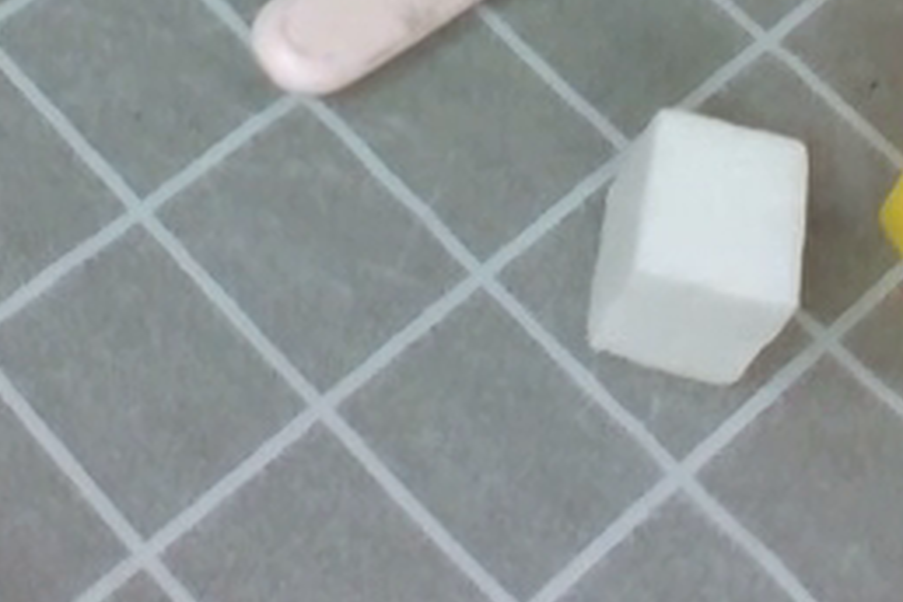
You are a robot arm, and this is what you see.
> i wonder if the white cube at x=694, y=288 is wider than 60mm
no
